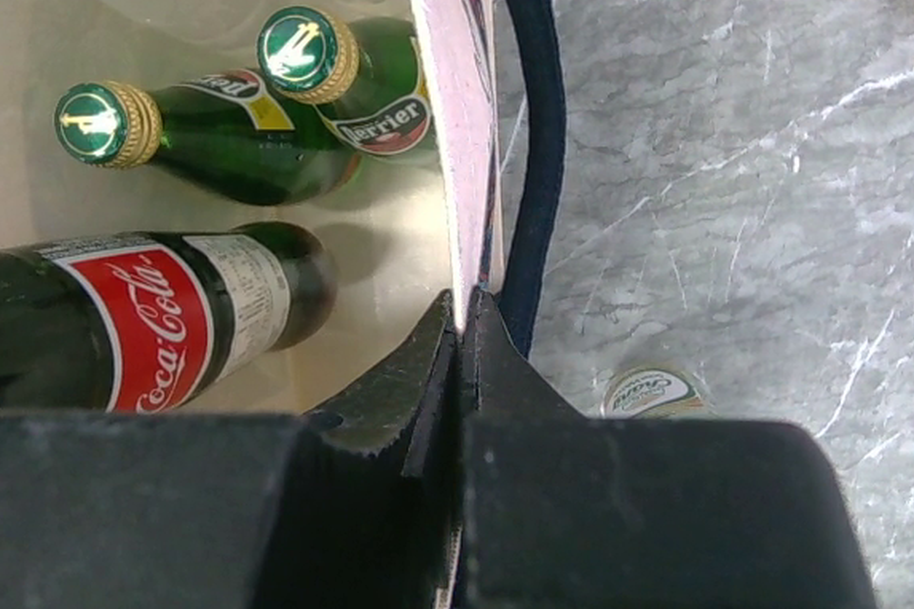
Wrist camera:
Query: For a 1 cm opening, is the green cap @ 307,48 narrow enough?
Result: No
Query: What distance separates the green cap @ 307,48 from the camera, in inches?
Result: About 7.2 in.
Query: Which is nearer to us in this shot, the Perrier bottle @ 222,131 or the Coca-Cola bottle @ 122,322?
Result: The Coca-Cola bottle is nearer.
